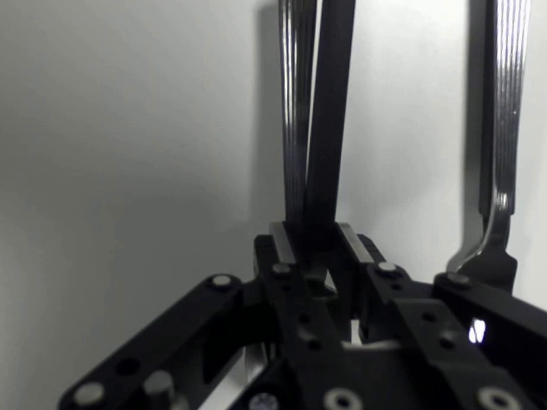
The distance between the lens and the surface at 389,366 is 9.1cm.
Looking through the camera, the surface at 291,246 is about 14.6cm away.
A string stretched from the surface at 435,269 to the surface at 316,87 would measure 11.1cm.
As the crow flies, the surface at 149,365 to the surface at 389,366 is 5.2cm.
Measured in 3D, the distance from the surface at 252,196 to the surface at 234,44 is 6.5cm.
